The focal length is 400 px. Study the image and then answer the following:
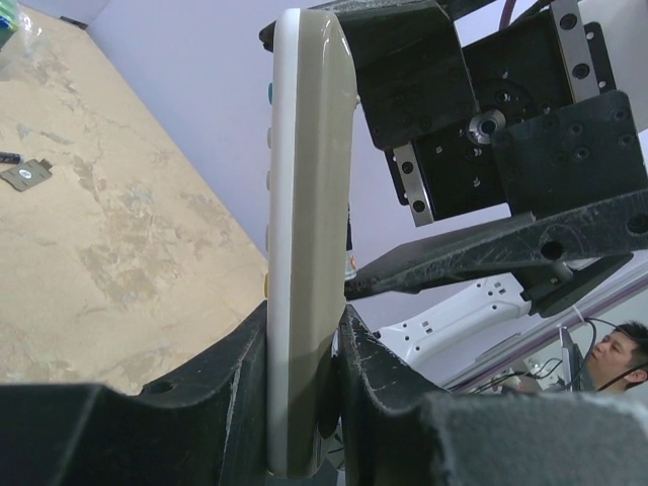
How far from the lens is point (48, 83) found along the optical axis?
534 millimetres

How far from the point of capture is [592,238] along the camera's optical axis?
14.2 centimetres

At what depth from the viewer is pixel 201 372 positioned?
0.272 feet

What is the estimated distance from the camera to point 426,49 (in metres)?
0.17

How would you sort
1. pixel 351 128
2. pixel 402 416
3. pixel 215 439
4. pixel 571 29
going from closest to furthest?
pixel 402 416 < pixel 215 439 < pixel 351 128 < pixel 571 29

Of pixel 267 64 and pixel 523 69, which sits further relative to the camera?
pixel 267 64

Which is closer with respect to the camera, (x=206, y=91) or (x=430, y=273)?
(x=430, y=273)

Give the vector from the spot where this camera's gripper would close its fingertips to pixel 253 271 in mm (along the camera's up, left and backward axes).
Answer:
(-22, 130, -561)

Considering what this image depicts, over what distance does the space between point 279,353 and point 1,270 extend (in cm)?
34.3

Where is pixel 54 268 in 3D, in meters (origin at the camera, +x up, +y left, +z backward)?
(-0.021, 0.260, -0.368)

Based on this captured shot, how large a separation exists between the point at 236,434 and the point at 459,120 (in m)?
0.16

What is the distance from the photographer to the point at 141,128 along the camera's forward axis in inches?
26.85

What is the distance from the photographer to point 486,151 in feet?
0.60

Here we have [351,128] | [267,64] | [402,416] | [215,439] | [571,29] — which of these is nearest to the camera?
[402,416]

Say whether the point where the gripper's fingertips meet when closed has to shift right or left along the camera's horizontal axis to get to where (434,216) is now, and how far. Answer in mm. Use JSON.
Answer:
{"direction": "right", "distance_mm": 61}

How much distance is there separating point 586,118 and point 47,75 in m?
0.66

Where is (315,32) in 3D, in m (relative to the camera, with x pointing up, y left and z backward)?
(0.051, 0.004, -0.094)

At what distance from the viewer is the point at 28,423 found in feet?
0.10

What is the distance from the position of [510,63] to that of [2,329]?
38.2 cm

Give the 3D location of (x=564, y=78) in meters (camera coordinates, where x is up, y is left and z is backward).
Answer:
(0.071, -0.099, -0.165)

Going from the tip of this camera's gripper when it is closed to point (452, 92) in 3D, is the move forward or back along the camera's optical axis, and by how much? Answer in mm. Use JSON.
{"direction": "forward", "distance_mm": 23}

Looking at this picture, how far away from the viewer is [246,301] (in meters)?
0.63

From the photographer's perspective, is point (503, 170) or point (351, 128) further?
point (503, 170)

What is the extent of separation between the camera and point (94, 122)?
57.4 cm

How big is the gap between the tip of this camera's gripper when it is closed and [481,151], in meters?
0.11

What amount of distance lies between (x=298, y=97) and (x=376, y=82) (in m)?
0.10

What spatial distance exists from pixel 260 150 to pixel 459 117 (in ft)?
2.13
